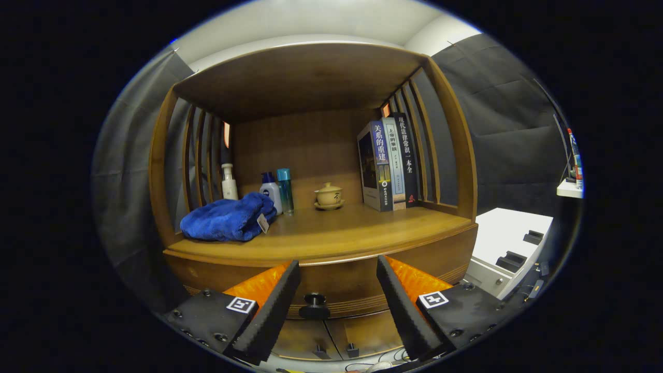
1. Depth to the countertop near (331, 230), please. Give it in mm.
Estimated at 296 millimetres.
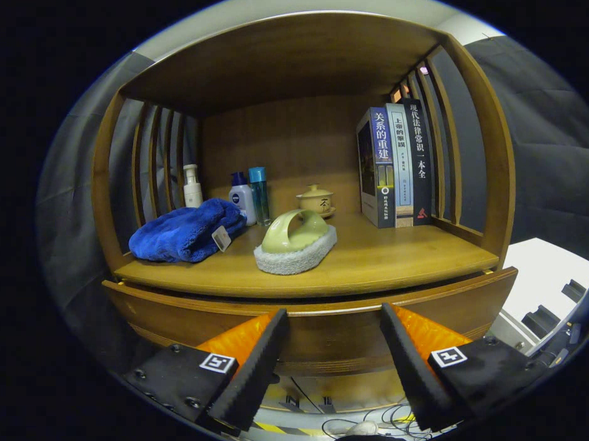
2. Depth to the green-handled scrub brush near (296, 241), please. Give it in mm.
Estimated at 225 millimetres.
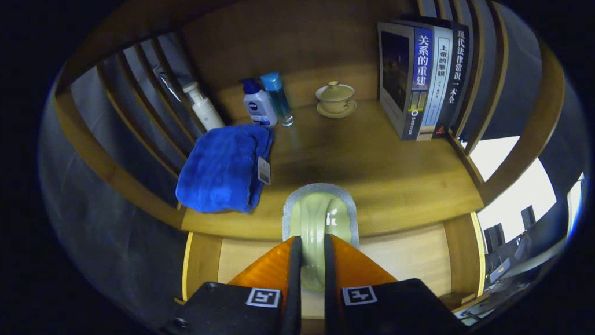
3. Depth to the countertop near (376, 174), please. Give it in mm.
Estimated at 296 millimetres.
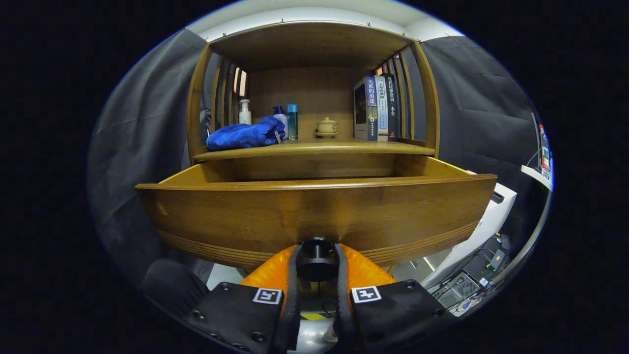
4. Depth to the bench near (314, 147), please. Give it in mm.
Estimated at 293 millimetres.
